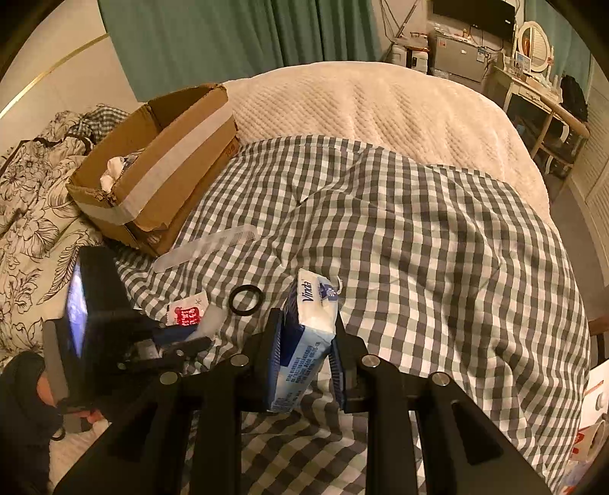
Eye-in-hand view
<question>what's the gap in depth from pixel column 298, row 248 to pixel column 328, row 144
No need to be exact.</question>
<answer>Approximately 6 cm.</answer>
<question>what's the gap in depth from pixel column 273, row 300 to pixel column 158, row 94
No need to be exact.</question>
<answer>Approximately 62 cm.</answer>
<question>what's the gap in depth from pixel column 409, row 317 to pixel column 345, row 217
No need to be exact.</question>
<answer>Approximately 7 cm.</answer>
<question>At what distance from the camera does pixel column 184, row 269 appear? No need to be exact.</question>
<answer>Approximately 30 cm.</answer>
